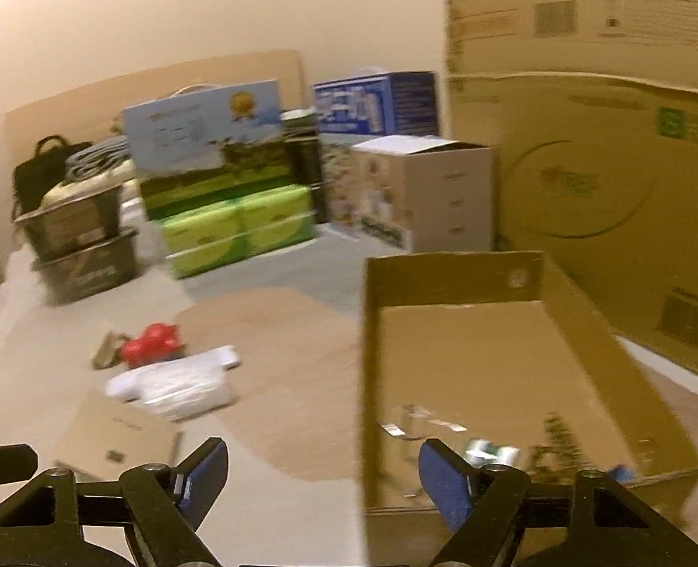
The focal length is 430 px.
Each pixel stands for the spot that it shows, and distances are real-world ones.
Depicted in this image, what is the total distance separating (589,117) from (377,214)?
27.6cm

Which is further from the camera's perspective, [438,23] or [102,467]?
[438,23]

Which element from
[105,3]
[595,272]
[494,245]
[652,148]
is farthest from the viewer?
[105,3]

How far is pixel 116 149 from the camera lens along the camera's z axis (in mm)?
1194

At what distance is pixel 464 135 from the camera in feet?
1.776

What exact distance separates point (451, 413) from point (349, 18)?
1.678m

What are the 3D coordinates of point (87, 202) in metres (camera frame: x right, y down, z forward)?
(-0.420, -0.144, 0.616)

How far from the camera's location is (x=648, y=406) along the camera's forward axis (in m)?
0.251

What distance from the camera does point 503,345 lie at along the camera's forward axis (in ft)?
1.374

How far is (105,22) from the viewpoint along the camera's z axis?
4.511 ft

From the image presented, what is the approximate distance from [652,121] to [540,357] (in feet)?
0.848

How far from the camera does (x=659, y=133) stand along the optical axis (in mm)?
315

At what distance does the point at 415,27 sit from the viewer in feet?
4.298

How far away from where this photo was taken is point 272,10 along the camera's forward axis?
1.740 meters

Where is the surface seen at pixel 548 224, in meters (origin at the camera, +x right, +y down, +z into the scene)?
(0.228, -0.073, 0.467)

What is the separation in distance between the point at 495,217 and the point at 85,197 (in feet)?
2.011

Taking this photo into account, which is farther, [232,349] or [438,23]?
[438,23]
